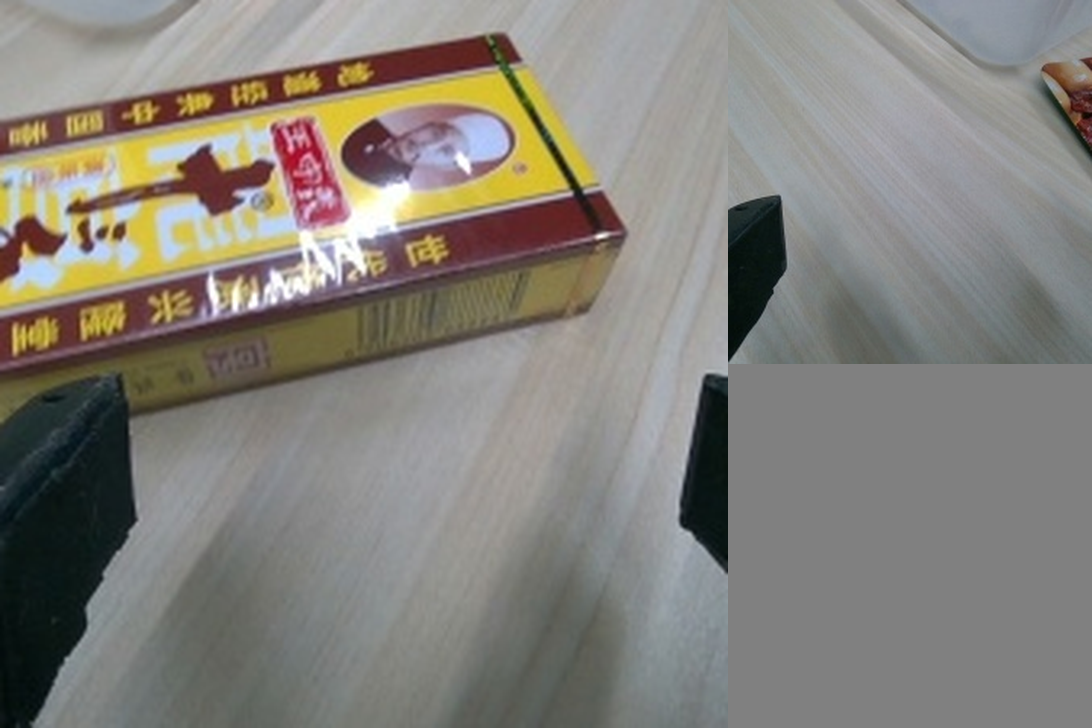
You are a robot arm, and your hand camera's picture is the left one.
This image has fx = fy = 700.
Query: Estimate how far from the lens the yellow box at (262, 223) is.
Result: 12.2 centimetres
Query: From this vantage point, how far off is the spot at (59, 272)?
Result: 11.7 centimetres
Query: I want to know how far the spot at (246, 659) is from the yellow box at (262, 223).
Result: 7.3 centimetres
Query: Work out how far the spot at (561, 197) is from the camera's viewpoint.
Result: 12.7 centimetres
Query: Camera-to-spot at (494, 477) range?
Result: 12.7 centimetres
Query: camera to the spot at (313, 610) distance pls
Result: 11.5 centimetres
